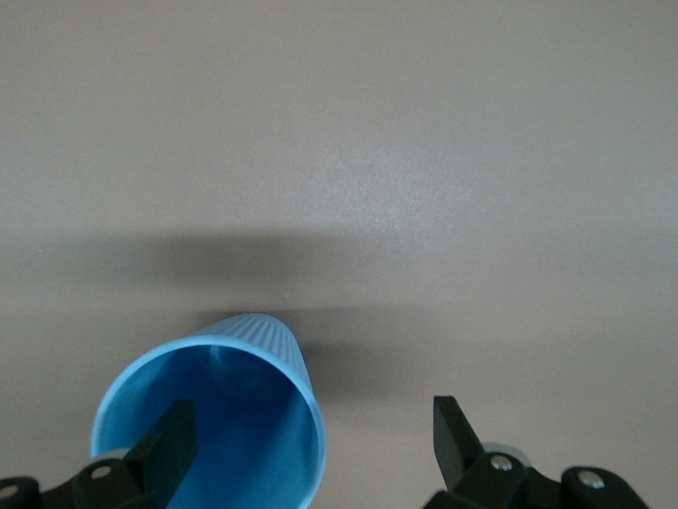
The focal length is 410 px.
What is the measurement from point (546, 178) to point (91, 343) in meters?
0.29

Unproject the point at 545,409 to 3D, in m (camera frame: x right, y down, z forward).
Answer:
(0.129, 0.098, 0.258)

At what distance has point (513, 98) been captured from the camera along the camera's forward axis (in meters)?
0.24

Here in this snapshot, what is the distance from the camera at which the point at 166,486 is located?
124mm

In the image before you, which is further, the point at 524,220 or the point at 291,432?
the point at 524,220

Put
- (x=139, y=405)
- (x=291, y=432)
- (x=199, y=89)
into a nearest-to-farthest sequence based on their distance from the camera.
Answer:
(x=139, y=405) < (x=291, y=432) < (x=199, y=89)

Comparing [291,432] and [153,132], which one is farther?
[153,132]

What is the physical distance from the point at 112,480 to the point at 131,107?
0.20 metres

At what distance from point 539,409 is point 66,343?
0.956 feet

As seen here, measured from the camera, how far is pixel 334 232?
24.1 cm

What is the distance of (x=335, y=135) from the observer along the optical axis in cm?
23.6

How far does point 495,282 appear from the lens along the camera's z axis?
24.9 cm

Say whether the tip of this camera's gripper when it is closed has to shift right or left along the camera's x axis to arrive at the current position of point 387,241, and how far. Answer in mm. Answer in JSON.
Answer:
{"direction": "right", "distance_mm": 38}

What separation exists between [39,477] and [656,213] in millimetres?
407

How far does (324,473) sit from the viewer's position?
25.4 centimetres

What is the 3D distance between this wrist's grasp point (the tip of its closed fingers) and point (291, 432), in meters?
0.05

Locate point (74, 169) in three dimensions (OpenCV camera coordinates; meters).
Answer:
(-0.151, -0.049, 0.229)

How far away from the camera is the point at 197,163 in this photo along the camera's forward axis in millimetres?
233

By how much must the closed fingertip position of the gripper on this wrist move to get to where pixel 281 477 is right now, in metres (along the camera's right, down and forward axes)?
(-0.014, 0.032, 0.005)

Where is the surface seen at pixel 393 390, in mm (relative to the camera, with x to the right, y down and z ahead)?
(32, 83, 251)

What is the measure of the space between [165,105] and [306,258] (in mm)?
117

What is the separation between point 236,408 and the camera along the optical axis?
0.761ft

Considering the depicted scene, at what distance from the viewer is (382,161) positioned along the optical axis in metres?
0.24

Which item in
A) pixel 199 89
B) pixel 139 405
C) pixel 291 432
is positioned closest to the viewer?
pixel 139 405

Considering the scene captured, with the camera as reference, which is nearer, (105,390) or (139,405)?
(139,405)

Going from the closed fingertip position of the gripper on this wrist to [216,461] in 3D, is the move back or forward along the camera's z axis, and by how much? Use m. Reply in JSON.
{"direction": "forward", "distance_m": 0.020}

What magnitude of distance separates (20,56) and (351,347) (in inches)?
9.66
